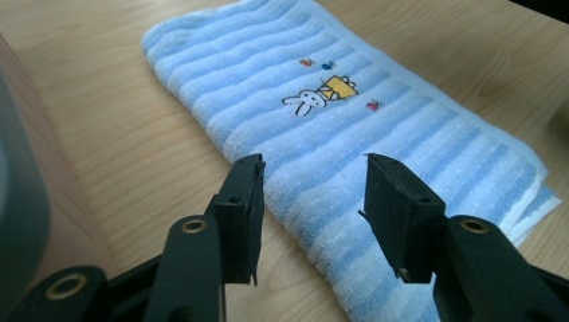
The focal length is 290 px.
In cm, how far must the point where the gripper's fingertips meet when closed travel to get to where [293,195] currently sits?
3.6

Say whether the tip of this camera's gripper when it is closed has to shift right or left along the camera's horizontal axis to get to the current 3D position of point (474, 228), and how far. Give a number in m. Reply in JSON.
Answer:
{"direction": "right", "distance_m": 0.034}

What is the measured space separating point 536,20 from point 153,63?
1.200 feet

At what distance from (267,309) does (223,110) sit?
111 mm

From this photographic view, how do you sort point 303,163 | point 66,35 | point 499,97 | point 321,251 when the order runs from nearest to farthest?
point 321,251 < point 303,163 < point 499,97 < point 66,35

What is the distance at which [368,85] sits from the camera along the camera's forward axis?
0.209m

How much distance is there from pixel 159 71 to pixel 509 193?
0.762 feet

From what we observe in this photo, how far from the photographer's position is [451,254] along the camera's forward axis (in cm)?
6.3

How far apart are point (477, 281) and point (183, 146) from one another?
0.166 m

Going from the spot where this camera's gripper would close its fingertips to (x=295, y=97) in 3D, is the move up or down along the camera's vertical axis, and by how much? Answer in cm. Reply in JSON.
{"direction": "up", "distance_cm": 4.9}

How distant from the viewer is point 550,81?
0.775ft

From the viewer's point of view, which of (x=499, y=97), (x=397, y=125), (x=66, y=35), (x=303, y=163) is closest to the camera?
(x=303, y=163)

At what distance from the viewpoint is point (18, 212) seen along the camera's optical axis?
6.2 cm

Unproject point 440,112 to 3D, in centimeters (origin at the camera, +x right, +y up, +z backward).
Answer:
(10.4, 3.3, -19.4)

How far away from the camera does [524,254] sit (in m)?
0.151

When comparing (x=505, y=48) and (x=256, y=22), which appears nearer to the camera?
(x=256, y=22)

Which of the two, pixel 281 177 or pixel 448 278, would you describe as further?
pixel 281 177

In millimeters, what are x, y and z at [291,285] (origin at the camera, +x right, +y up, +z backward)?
(3, -59, -138)

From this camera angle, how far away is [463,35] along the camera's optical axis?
0.892ft

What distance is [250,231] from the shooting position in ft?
0.256

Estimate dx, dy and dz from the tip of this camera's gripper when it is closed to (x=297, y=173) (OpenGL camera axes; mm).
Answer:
(-3, 1, -41)

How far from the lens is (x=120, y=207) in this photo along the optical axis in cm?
15.7

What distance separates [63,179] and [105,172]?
3.2cm

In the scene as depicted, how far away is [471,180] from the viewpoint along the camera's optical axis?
167 millimetres

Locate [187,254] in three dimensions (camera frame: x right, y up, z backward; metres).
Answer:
(-0.020, -0.019, -0.060)

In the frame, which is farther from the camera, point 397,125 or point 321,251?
point 397,125
